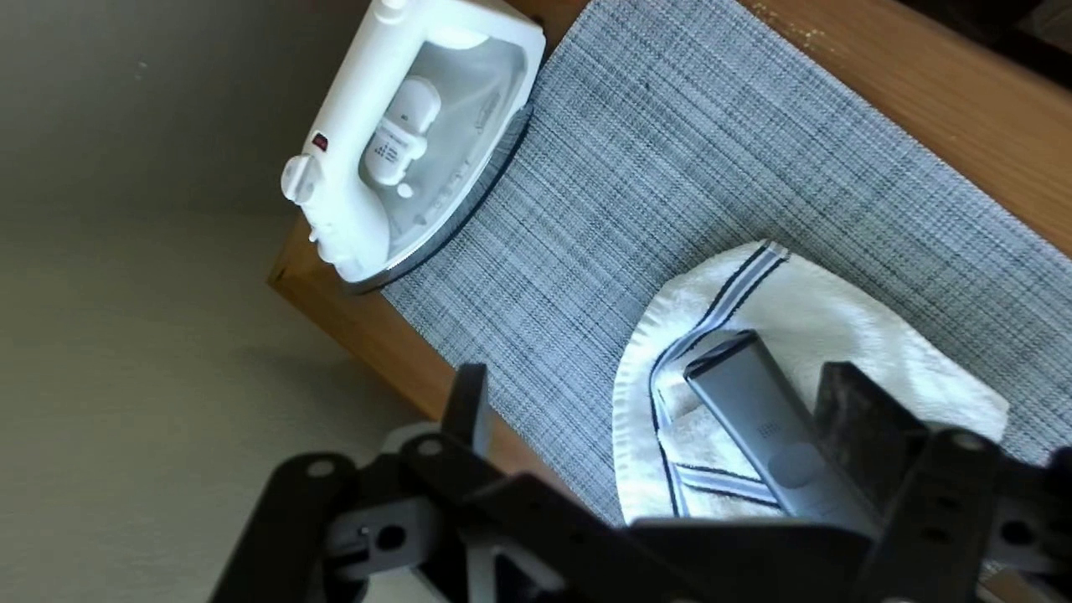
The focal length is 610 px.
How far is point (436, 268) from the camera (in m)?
0.496
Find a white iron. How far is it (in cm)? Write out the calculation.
Pixel: (430, 90)
Edge pixels: (329, 90), (480, 171)
Apparent span = sqrt((480 - 329)**2 + (171 - 90)**2) = 171 px
True span ~ 11.5 cm
Distance from the camera = focal length * true span / apparent span = 610 * 11.5 / 171 = 41.0 cm
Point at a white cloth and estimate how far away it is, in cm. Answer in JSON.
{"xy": [757, 287], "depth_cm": 39.8}
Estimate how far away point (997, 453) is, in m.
0.112
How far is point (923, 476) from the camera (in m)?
0.097
